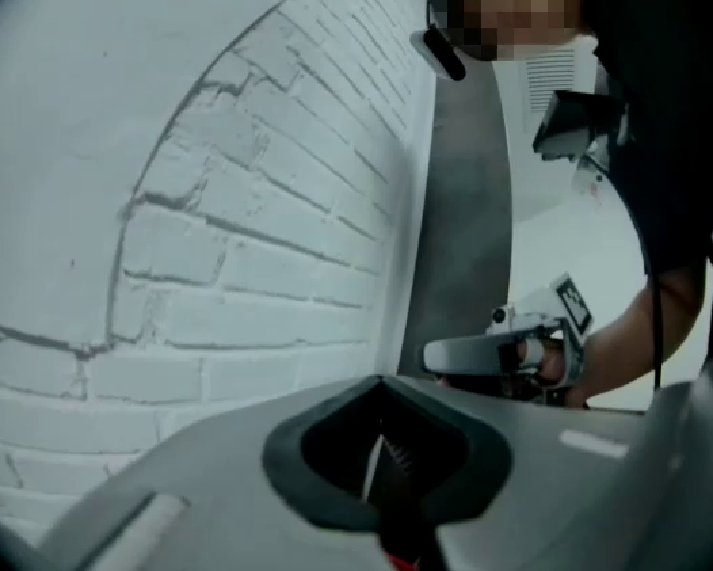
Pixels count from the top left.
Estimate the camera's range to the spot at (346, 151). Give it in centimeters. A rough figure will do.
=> Its depth is about 32 centimeters.
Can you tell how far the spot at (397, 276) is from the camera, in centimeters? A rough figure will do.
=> Around 44 centimeters.
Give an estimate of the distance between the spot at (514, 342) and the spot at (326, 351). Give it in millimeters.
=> About 262 millimeters, straight-line.
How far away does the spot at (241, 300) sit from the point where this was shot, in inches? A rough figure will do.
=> Its depth is about 9 inches.
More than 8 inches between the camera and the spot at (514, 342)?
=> no
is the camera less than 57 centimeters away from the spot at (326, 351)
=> yes
